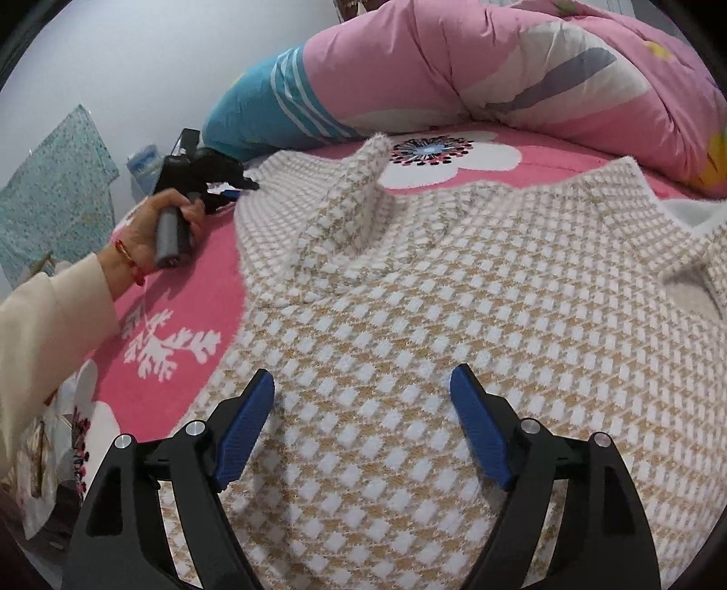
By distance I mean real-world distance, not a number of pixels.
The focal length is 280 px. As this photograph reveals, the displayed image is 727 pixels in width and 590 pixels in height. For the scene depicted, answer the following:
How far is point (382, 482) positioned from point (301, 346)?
0.076 m

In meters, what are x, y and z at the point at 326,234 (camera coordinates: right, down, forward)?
(-0.022, -0.042, 0.177)

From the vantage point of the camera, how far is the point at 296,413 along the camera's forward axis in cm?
12.1

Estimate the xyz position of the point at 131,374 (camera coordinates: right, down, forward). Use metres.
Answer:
(-0.203, 0.066, 0.181)

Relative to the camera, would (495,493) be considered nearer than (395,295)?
Yes

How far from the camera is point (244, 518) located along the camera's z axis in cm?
9.0

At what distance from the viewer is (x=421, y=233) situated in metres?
0.172

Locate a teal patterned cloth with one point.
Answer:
[54, 191]

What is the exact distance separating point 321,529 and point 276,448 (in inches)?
1.73

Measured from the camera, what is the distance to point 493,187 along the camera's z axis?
205 millimetres

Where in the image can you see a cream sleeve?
(54, 317)

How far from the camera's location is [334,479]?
0.097m

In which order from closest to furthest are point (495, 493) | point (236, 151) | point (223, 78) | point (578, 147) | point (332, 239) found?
point (495, 493), point (332, 239), point (578, 147), point (236, 151), point (223, 78)

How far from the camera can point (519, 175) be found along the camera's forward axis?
0.239 meters

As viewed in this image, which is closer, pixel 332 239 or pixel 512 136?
pixel 332 239

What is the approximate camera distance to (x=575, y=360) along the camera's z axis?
93 mm

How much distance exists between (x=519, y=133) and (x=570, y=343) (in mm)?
384

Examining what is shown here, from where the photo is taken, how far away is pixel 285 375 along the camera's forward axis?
0.132m

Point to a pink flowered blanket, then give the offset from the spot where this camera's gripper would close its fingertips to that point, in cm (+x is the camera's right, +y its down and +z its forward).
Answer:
(181,282), offset (-19.4, -5.6, 12.8)

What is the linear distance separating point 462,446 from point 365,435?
0.039 meters

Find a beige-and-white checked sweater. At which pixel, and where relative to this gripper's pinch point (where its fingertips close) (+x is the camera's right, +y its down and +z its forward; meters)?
[432,295], offset (0.035, -0.039, 0.008)
